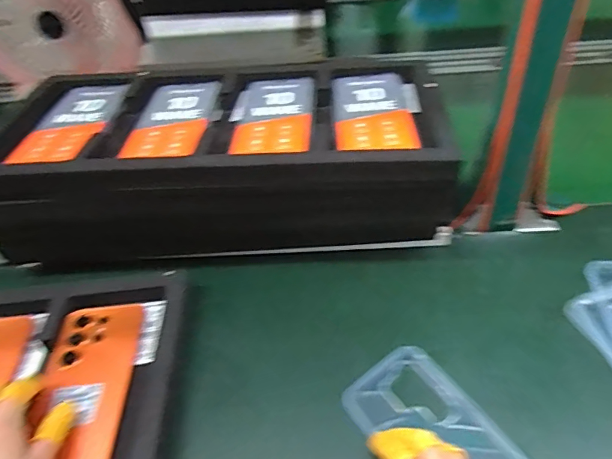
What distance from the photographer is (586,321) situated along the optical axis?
0.427 m

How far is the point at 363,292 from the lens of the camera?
0.490 m

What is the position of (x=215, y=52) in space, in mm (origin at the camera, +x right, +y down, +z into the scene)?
(-207, -410, 1072)

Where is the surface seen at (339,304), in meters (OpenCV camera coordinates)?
(0.035, 0.078, 0.484)

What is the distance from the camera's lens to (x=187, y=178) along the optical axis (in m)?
0.428

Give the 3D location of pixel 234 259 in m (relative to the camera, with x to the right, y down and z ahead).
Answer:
(-0.081, 0.034, 0.538)

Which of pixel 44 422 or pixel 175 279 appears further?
pixel 175 279

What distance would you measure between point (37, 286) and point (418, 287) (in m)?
0.404

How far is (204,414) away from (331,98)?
353 mm

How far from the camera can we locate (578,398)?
1.298ft

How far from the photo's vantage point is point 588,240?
51.2cm

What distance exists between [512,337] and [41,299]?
1.558 feet

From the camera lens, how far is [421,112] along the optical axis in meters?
0.506

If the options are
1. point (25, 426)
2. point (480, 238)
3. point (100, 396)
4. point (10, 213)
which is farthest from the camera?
point (480, 238)

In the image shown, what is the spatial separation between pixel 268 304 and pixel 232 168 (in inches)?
5.91

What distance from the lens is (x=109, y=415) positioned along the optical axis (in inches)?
15.98

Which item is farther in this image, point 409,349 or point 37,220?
point 37,220

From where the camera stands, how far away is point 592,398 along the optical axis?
1.287ft

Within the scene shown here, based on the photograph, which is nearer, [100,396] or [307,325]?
[100,396]

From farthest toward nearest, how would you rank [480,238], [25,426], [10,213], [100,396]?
[480,238] > [10,213] > [100,396] > [25,426]

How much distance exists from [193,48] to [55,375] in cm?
81.3

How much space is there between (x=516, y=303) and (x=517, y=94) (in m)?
0.208

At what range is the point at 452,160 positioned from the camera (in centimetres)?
39.9
